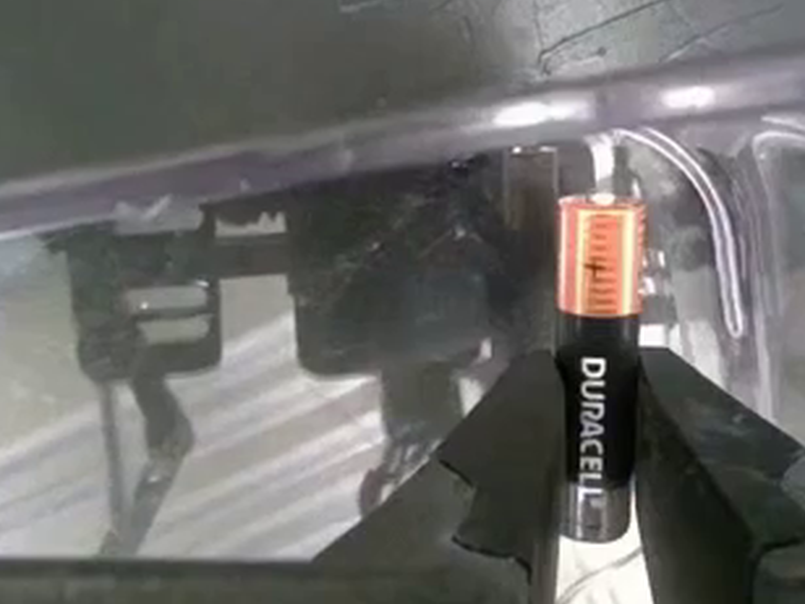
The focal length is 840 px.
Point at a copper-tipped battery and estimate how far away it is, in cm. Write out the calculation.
Location: (599, 270)
Edges: (589, 540), (603, 198)
Apparent size = sqrt((603 - 589)^2 + (540 - 198)^2) = 342 px
Real size: about 4.0 cm
Depth = focal length * real size / apparent size = 840 * 4.0 / 342 = 9.8 cm
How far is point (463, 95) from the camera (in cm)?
12.0
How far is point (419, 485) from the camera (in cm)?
6.9
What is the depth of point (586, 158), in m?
0.12
